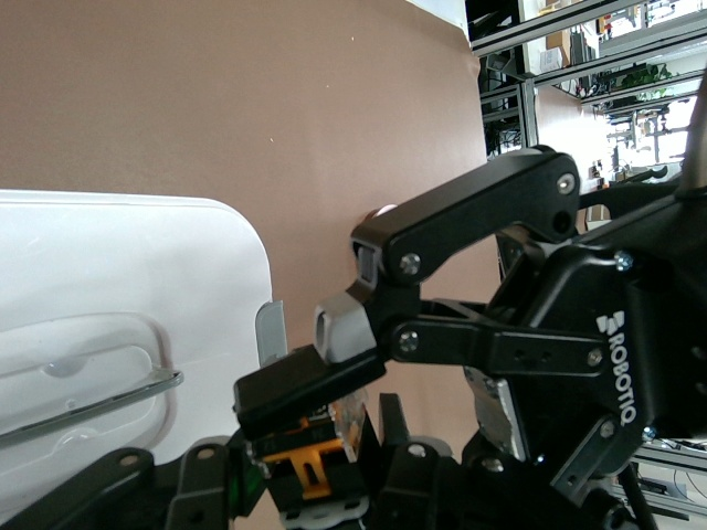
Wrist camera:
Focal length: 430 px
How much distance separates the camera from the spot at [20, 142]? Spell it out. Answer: Thirty-five centimetres
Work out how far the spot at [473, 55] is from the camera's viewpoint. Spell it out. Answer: One hundred seventeen centimetres
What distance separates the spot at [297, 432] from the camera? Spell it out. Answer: Twelve centimetres
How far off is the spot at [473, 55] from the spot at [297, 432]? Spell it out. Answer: One hundred twenty-eight centimetres
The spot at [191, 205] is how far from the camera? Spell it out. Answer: Thirty centimetres
